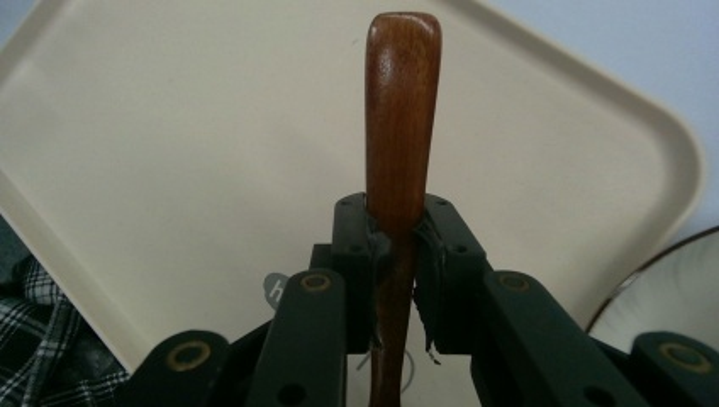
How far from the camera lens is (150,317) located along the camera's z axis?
21.3cm

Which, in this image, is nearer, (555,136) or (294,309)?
(294,309)

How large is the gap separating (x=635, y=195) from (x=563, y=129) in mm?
43

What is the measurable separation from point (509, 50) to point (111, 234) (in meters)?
0.253

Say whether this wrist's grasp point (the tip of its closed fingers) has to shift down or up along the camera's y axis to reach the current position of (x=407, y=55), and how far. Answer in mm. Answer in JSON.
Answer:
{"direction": "up", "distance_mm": 36}

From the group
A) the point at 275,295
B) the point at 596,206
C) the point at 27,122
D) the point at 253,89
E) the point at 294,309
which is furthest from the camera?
the point at 27,122

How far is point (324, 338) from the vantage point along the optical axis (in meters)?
0.056

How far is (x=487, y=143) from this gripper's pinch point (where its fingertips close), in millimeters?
98

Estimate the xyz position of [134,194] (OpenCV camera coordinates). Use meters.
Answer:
(-0.138, -0.005, 0.226)

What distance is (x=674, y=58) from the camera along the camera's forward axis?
0.175 m

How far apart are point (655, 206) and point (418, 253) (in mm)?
138

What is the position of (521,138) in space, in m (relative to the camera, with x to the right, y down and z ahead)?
(0.080, -0.032, 0.181)

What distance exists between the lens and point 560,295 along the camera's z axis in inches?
6.59

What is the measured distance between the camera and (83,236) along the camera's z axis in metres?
0.230

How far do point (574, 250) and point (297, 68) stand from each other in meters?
0.174

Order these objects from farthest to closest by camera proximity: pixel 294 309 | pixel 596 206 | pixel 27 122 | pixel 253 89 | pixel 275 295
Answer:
1. pixel 27 122
2. pixel 253 89
3. pixel 275 295
4. pixel 596 206
5. pixel 294 309

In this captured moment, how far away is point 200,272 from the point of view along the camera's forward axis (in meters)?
0.210

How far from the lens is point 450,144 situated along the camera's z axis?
188 mm

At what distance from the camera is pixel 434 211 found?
0.308 ft

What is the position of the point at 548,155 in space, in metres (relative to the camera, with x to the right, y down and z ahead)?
(0.092, -0.023, 0.177)

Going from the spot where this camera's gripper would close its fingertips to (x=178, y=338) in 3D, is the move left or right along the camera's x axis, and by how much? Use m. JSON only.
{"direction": "left", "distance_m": 0.038}

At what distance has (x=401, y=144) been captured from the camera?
81 mm

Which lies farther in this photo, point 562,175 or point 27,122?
point 27,122

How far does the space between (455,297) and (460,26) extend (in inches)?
6.61

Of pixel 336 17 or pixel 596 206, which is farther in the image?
pixel 336 17

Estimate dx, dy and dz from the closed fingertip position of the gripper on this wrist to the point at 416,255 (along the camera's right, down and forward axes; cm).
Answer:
(0.6, 0.7, -1.9)

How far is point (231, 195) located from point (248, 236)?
26 mm
